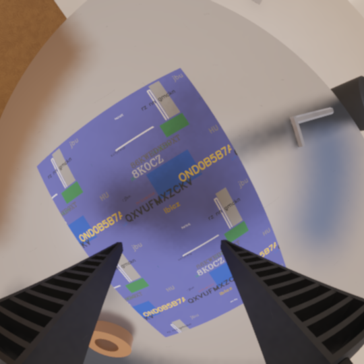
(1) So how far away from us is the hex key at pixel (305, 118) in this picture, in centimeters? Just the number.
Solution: 14.8
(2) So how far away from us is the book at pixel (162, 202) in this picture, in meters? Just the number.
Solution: 0.140
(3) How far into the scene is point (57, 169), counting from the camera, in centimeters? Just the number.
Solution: 13.0
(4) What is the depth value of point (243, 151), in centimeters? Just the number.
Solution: 15.3
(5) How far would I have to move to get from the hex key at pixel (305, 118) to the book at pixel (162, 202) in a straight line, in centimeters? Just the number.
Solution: 17.0
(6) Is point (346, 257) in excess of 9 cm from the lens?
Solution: yep
